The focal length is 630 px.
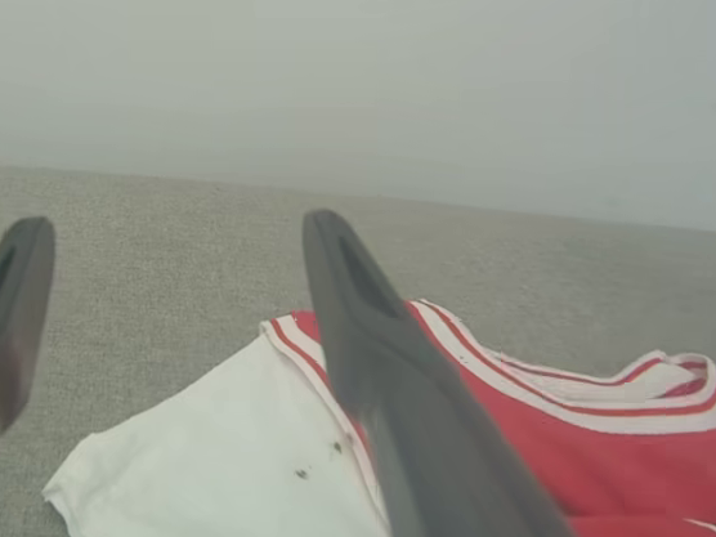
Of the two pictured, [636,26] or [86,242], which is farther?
[636,26]

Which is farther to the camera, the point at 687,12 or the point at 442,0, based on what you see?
the point at 687,12

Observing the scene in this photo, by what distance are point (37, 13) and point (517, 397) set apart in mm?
458

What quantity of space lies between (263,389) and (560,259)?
10.55 inches

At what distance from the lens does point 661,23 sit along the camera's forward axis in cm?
65.8

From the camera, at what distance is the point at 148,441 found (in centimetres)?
24.2

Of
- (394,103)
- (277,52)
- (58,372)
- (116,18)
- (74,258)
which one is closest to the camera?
(58,372)

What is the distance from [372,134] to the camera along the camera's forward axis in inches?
24.99

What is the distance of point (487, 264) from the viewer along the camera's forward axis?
1.430 feet

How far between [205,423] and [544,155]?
0.552 metres

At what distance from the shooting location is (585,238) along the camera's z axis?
0.521 m

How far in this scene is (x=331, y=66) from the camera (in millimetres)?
579

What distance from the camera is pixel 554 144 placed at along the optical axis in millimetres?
708

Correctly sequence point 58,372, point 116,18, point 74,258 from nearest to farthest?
1. point 58,372
2. point 74,258
3. point 116,18

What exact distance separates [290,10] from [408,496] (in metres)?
0.532

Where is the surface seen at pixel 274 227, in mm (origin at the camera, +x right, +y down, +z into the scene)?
(-53, -26, 406)

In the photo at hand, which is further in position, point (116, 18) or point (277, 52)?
point (277, 52)

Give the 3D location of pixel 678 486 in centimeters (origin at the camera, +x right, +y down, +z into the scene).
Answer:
(11.6, 7.9, 27.4)

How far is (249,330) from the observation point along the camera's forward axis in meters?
0.313

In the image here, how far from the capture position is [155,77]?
1.752ft

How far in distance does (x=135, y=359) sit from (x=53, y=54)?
0.356 meters

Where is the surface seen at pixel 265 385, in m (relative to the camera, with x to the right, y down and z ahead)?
(-0.041, 0.051, 0.283)

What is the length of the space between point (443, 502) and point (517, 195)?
27.28 inches
